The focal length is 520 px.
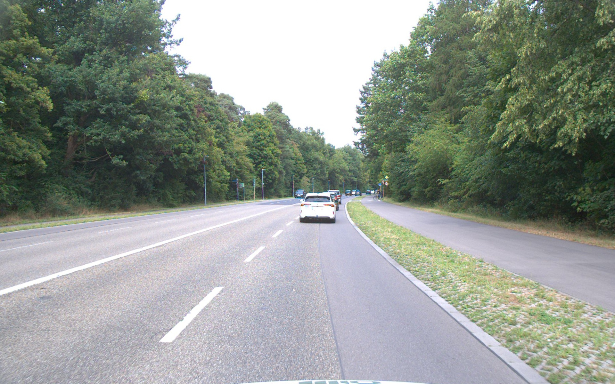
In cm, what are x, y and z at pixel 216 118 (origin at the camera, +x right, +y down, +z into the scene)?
(-1418, -991, 7605)

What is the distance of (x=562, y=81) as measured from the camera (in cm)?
1713

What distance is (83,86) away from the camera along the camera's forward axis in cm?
3461

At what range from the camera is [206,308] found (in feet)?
21.7

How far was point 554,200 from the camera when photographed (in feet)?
69.4

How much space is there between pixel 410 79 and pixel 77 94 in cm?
2986

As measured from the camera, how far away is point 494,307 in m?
6.79

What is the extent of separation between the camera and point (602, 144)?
19446 millimetres

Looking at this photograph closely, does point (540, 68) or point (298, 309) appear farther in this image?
point (540, 68)

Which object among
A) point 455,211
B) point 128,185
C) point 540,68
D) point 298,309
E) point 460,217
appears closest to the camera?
point 298,309

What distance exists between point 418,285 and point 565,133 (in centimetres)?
987

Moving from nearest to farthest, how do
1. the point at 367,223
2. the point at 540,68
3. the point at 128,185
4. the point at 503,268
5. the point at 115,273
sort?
the point at 115,273, the point at 503,268, the point at 540,68, the point at 367,223, the point at 128,185

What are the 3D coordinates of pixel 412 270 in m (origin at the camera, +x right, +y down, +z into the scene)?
(1.97, 1.54, 10.23)

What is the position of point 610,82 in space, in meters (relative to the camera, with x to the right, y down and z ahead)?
(8.52, -2.91, 14.77)

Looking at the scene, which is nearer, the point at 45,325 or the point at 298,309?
the point at 45,325

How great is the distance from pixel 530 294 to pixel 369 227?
46.8ft

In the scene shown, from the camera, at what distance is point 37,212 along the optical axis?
2983cm

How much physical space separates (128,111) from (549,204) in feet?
83.0

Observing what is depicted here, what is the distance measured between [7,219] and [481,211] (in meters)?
27.5

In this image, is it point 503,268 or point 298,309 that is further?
point 503,268

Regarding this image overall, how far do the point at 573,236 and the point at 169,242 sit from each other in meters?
12.3

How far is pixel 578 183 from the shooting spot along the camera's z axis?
69.8ft

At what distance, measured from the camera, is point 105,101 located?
109 ft
